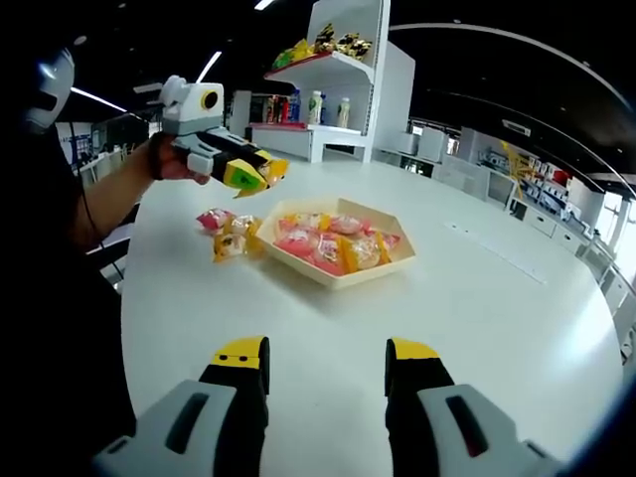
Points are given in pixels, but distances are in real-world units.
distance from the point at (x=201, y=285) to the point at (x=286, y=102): 118 cm
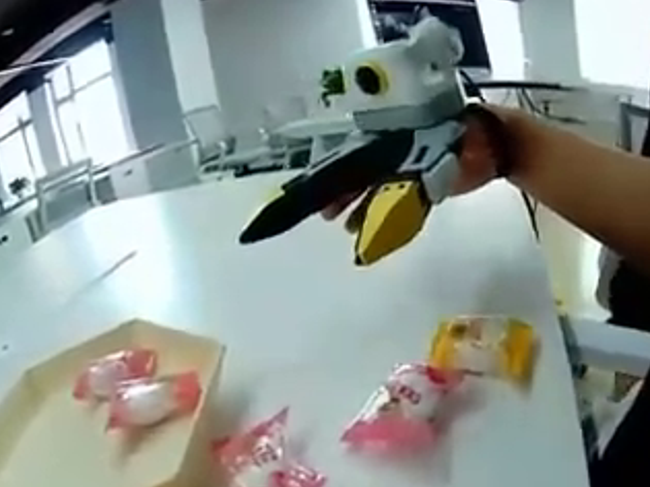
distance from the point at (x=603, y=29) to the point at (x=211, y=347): 466 cm
